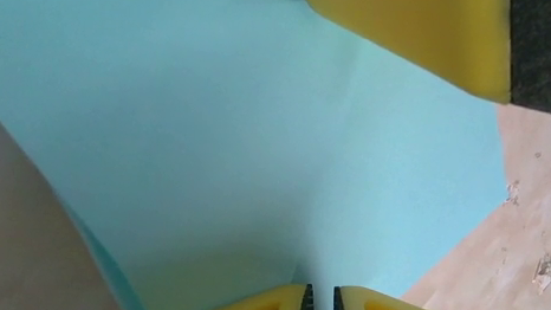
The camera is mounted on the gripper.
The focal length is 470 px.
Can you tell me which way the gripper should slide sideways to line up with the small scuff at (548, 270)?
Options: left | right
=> right
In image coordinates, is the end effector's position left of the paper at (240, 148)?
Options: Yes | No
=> No
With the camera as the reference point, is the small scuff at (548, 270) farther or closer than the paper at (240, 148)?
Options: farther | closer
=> farther
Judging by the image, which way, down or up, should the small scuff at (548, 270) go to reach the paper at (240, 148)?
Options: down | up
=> up
